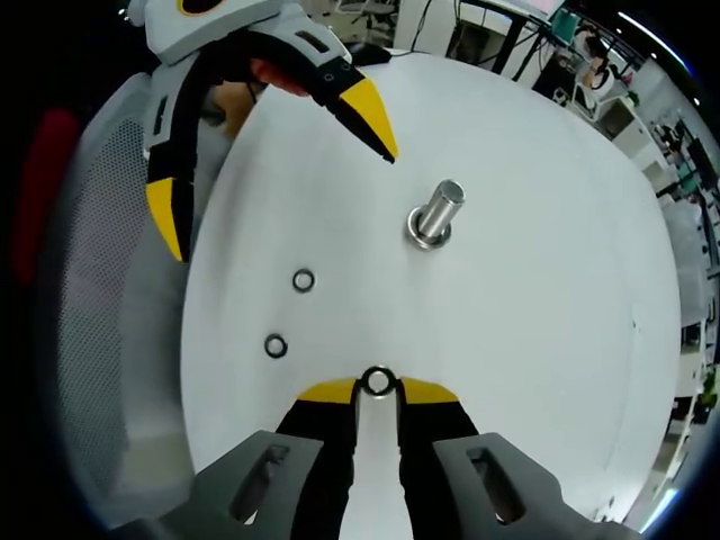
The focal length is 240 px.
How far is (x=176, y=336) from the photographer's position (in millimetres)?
171

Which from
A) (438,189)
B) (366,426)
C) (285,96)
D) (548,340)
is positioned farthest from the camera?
(285,96)

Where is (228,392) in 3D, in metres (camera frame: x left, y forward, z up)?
(0.115, 0.155, -0.096)

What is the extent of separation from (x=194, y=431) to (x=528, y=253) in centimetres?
36.6

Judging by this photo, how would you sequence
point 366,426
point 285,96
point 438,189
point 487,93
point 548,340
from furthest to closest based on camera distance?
point 487,93 → point 285,96 → point 548,340 → point 366,426 → point 438,189

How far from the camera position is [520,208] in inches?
8.27

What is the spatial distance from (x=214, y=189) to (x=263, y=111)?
125 mm

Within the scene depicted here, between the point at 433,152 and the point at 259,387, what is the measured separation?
272mm

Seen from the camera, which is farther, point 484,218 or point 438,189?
point 484,218

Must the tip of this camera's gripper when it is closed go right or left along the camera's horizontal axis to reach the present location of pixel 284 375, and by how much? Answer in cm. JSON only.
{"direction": "left", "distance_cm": 6.8}

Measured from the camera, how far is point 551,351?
0.176 meters

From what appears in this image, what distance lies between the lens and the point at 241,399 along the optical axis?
6.07 inches

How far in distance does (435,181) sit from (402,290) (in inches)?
4.40

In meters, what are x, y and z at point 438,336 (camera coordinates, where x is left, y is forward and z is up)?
(-0.054, 0.175, -0.048)

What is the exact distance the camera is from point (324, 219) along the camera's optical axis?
19.4 centimetres

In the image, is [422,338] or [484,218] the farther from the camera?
[484,218]

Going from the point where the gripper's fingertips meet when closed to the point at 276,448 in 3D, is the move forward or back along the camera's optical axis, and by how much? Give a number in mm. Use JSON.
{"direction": "back", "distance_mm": 75}

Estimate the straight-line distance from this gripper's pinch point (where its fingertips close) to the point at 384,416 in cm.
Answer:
5.7

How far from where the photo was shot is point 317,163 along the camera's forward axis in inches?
8.20

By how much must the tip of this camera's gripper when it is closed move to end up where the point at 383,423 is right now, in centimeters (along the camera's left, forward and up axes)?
(-0.7, 3.2, -5.1)

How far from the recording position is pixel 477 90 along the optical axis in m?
0.265

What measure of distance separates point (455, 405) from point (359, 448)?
0.401 feet

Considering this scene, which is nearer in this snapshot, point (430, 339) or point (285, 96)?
point (430, 339)

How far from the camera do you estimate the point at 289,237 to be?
18.8cm

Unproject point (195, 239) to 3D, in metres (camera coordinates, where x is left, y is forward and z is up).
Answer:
(0.172, 0.190, 0.036)

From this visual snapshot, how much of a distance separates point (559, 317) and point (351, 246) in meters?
0.219

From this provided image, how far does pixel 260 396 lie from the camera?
0.157 metres
